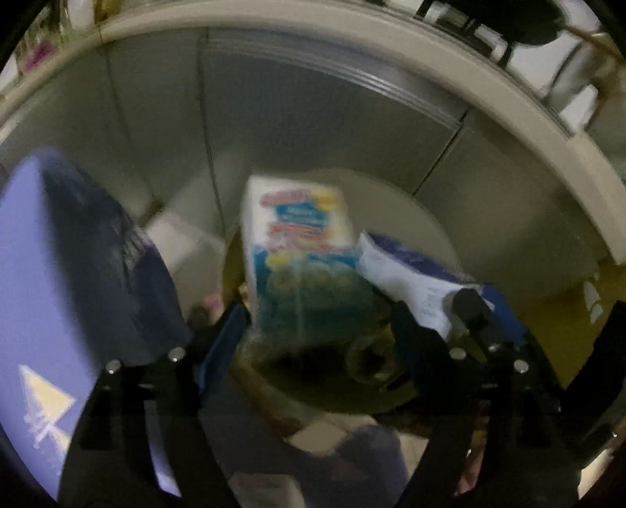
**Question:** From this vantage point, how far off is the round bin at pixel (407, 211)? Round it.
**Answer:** 23 cm

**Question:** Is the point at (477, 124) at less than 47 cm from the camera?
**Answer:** yes

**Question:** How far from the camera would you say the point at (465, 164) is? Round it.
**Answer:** 23 cm

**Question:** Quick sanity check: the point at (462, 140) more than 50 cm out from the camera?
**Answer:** no

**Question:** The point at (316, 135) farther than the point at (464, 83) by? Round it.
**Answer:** 14 cm

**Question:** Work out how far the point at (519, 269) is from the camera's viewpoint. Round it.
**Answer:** 30 cm

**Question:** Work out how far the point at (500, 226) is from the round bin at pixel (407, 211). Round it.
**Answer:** 17 cm

